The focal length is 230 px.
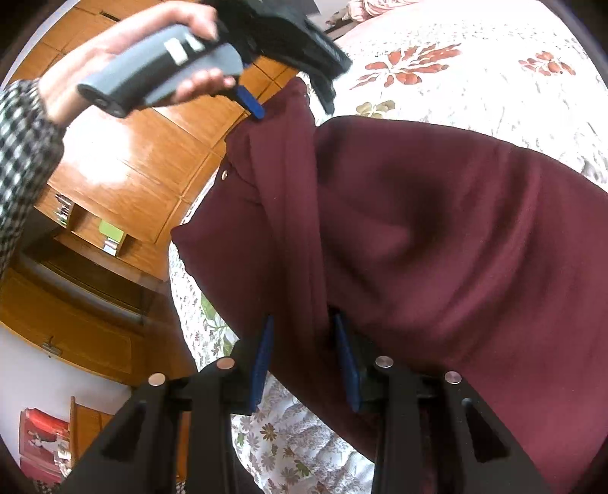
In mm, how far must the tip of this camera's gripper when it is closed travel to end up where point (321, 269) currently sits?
32

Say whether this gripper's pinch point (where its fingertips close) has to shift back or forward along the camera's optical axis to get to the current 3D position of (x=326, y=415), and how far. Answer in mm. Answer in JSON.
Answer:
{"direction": "back", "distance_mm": 30}

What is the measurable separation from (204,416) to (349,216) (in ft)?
0.416

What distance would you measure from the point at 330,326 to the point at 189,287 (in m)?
0.253

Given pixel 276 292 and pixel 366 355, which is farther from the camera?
pixel 276 292

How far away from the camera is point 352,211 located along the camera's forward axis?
14.1 cm

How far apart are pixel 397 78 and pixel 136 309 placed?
333.6cm

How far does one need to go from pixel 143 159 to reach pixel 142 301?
2169 mm

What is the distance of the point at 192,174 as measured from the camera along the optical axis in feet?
4.575

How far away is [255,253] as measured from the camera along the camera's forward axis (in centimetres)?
19.5

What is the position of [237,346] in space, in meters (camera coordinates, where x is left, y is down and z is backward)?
(0.027, 0.036, -0.088)

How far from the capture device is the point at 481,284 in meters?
0.081

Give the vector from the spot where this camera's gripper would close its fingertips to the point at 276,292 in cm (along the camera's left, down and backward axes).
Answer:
(2.0, -1.4, -3.1)

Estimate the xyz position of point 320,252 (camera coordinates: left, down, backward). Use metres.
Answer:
(-0.010, -0.004, -0.133)

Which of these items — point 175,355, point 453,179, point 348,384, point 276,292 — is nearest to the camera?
point 348,384

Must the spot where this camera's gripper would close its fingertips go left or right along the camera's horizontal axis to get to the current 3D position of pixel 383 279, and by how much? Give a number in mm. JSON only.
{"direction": "right", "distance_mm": 39}

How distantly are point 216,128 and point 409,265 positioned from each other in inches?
65.92

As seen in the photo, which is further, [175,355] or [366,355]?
[175,355]

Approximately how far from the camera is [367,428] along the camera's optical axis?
83 millimetres

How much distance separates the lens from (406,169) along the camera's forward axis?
0.125 metres

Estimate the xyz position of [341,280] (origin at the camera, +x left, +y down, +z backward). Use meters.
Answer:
(-0.021, 0.012, -0.127)

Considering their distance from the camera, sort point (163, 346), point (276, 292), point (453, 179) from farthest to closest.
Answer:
point (163, 346), point (276, 292), point (453, 179)

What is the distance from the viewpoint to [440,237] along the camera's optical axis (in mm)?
100

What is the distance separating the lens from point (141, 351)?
2.048 metres

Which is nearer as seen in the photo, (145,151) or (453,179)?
(453,179)

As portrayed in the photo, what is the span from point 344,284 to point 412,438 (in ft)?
0.296

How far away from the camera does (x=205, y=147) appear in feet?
4.491
